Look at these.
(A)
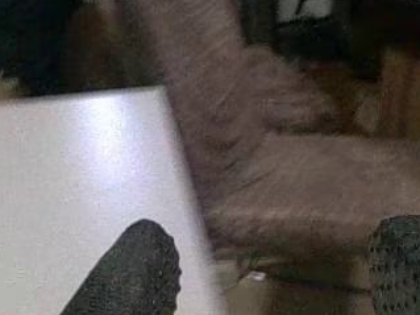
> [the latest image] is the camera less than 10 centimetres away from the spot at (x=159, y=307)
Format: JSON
{"estimate": true}
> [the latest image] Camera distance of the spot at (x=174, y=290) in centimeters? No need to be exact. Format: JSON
{"estimate_cm": 9}
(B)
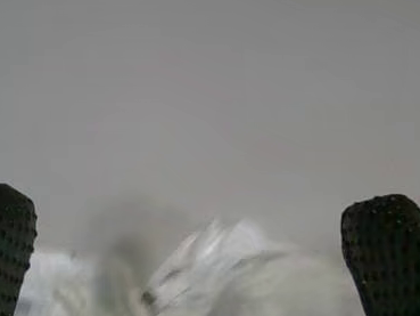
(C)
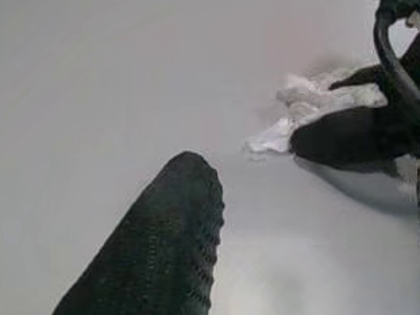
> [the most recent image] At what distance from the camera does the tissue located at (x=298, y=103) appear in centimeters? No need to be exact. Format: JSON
{"estimate_cm": 31}
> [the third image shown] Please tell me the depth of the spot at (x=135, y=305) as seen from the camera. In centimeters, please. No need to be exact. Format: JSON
{"estimate_cm": 6}
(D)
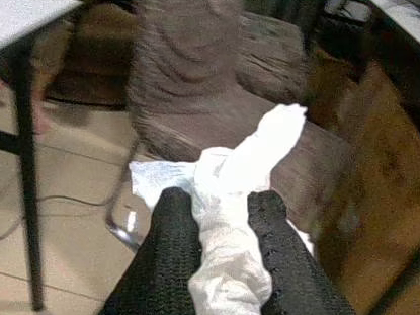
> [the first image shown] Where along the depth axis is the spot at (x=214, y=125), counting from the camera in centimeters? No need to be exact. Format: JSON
{"estimate_cm": 95}
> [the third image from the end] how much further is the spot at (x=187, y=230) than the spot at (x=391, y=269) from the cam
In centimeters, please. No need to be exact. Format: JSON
{"estimate_cm": 7}
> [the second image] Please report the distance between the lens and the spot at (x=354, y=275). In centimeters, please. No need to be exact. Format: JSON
{"estimate_cm": 10}
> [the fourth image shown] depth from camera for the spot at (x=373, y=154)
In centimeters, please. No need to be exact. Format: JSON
{"estimate_cm": 112}
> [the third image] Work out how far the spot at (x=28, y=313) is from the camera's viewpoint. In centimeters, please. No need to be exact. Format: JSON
{"estimate_cm": 24}
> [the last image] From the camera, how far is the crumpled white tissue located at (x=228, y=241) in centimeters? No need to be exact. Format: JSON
{"estimate_cm": 7}
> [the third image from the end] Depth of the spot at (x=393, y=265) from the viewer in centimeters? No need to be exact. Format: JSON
{"estimate_cm": 9}
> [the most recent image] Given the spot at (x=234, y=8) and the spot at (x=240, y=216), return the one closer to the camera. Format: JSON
{"estimate": "spot at (x=240, y=216)"}
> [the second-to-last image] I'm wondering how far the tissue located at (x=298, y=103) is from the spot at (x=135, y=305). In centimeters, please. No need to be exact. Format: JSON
{"estimate_cm": 25}
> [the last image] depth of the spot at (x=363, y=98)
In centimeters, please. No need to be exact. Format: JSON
{"estimate_cm": 131}
